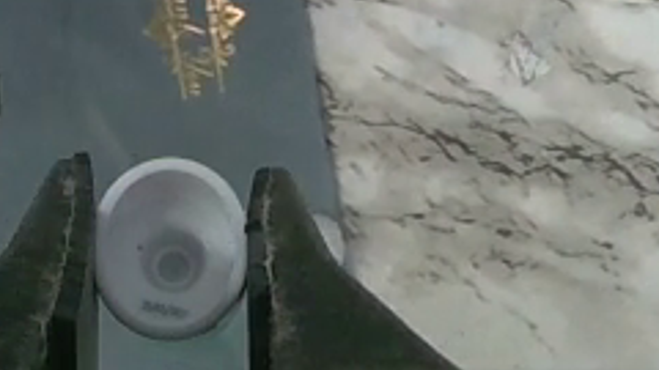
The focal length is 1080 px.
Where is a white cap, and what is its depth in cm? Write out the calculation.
Position in the image: (168, 264)
Edge pixels: (171, 160), (171, 338)
Apparent size = 338 - 160 = 178 px
Real size: about 2.1 cm
Distance from the camera = focal length * real size / apparent size = 1080 * 2.1 / 178 = 12.7 cm
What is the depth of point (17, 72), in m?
0.28
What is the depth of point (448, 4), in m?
0.25
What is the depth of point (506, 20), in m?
0.24
